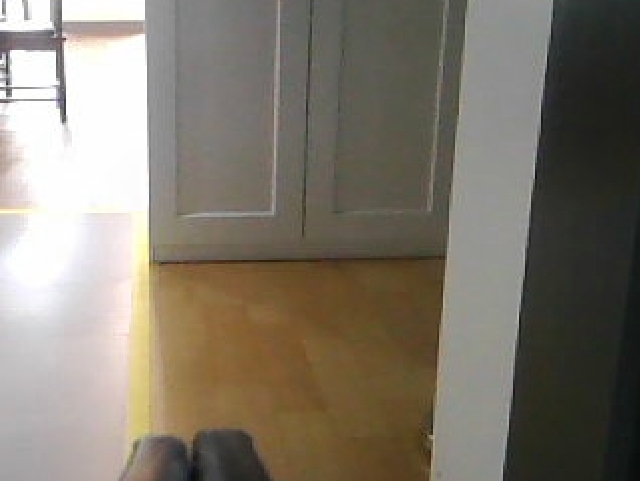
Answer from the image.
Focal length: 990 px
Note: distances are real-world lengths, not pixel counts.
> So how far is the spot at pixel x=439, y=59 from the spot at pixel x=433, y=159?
0.26 m.
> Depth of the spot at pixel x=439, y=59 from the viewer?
2.54 m.
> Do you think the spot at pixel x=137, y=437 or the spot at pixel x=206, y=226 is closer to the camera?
The spot at pixel x=137, y=437.
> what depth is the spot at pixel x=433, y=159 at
2.63 m.
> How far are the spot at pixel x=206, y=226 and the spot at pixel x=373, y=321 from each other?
0.54 m.
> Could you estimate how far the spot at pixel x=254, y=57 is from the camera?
2.46 m.
